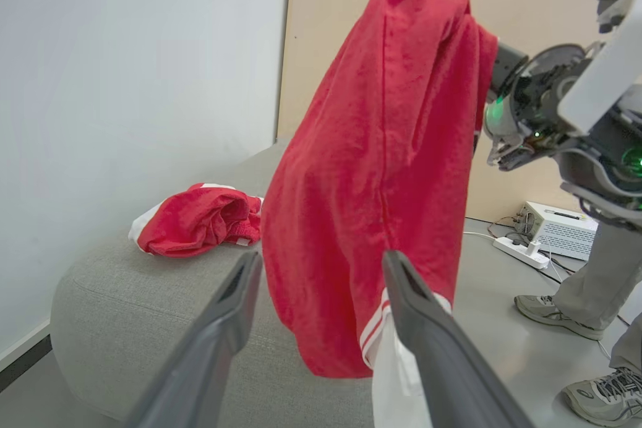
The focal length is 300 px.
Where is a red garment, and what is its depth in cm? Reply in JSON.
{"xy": [370, 155], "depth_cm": 17.9}
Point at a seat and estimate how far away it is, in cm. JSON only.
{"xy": [123, 296], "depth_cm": 38.1}
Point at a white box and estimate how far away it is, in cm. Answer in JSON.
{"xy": [556, 228], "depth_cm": 132.2}
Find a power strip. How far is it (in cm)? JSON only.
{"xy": [521, 250], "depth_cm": 133.2}
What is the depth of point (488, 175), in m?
1.482
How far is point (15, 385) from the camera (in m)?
0.555
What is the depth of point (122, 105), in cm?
67.2
